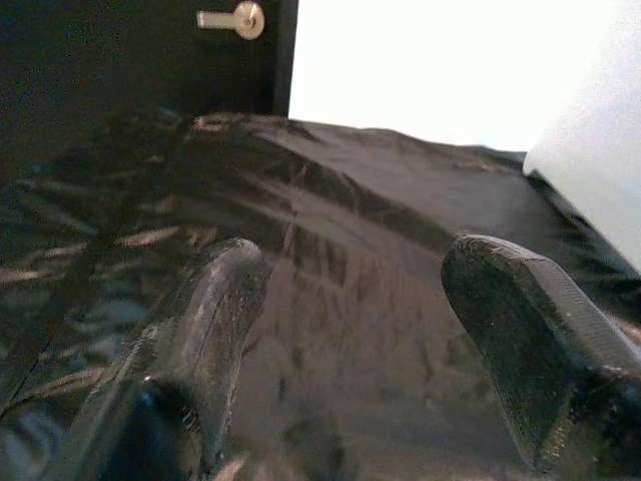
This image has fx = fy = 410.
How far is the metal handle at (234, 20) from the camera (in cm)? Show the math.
Physical size ~ 11.9 cm
Edges: (197, 20), (264, 20)
Size in pixels = 264 - 197 = 67 px
Distance = focal length * physical size / size in pixels = 410 * 11.9 / 67 = 72.8 cm
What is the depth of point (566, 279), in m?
0.072
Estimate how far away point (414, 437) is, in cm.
20.0
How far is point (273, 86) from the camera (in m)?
0.761
